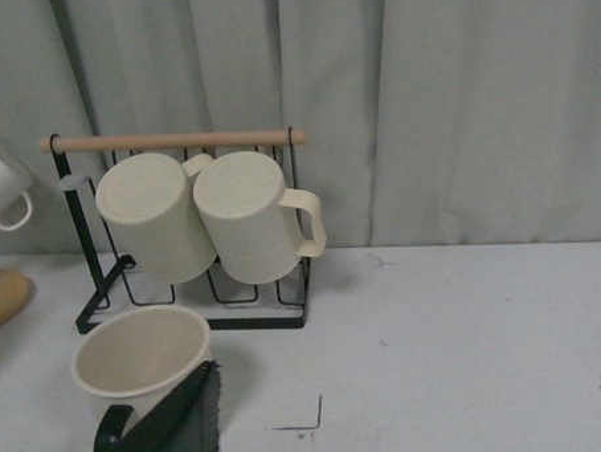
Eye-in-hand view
Which direction, left or right, aligns the end effector with the cup at pixel (245, 200)?
=> left
how much left or right till im lined up with the small white mug at pixel (144, 200)
[cm] Digits only. Positive means right.
=> -17
How far ahead, along the approach direction, is the cup at pixel (245, 200) from the gripper fingers? [cm] Digits only.
=> 30
The small white mug at pixel (144, 200): how far in front of the fingers, along the direction the hand points? [cm] Digits only.
=> 30
